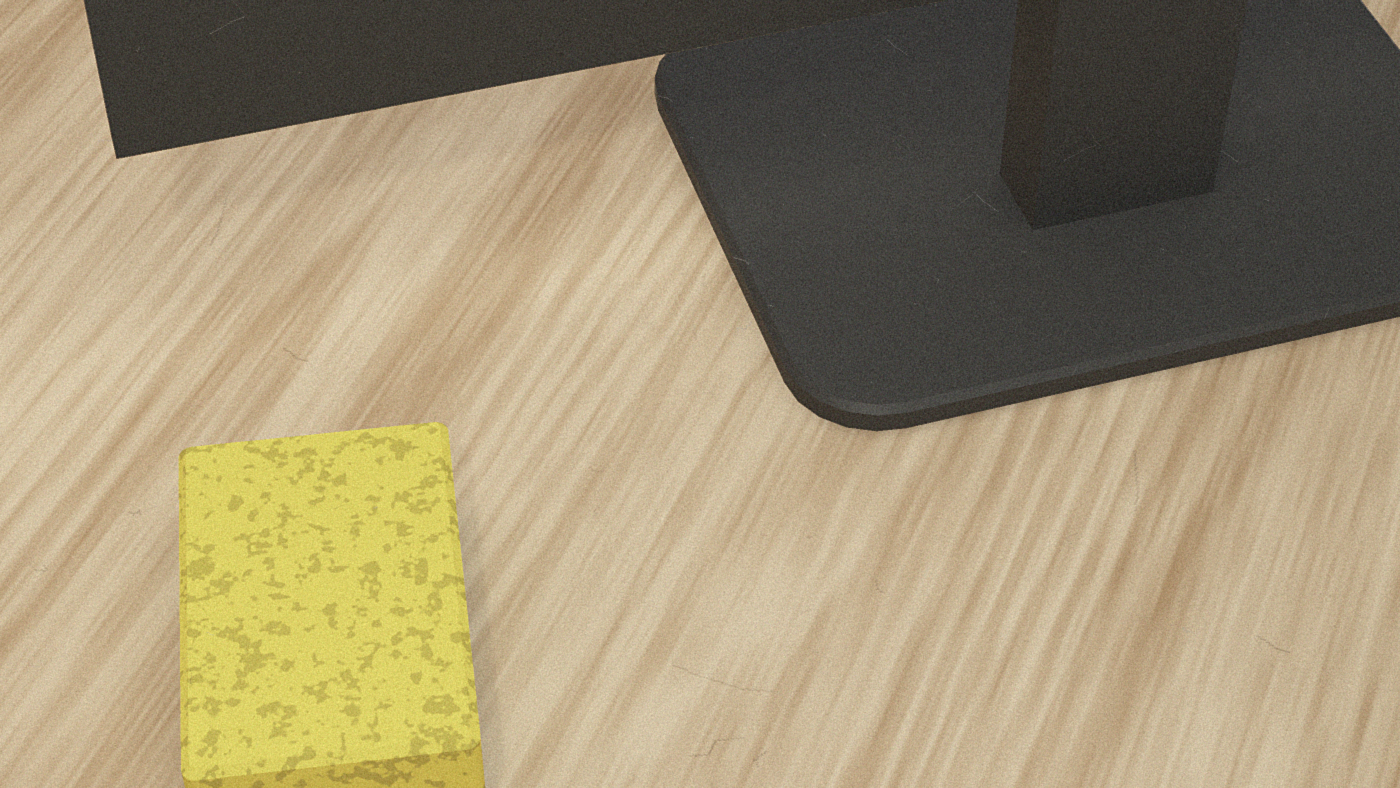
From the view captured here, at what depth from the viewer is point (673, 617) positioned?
66.4cm

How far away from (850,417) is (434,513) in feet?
0.400

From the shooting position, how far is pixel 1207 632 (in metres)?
0.661

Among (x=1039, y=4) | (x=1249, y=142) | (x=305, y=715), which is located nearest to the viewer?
(x=305, y=715)

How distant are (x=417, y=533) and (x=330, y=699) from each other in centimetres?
5.2

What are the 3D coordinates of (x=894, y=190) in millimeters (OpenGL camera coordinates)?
(55, 58, -761)

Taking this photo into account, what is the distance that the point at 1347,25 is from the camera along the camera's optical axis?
0.814 m

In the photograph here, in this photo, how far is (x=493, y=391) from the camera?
2.360 feet

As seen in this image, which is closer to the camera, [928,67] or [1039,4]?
[1039,4]

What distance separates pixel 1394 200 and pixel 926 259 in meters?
0.136

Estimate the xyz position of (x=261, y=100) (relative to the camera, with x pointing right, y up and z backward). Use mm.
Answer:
(-110, 73, -672)

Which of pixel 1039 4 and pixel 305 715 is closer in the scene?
pixel 305 715

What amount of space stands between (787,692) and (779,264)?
141 mm

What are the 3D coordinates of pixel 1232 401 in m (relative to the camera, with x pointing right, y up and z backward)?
(0.142, -0.002, -0.717)

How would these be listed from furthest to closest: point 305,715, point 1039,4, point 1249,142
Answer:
point 1249,142
point 1039,4
point 305,715

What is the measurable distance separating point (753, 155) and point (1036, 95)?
90mm

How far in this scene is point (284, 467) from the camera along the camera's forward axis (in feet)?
2.144

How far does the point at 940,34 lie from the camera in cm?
81.1

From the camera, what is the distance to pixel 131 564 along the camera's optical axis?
677mm

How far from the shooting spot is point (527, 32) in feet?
2.238

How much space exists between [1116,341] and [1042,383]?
2.5 centimetres

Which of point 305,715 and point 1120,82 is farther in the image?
point 1120,82

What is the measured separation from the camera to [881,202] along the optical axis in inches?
29.83
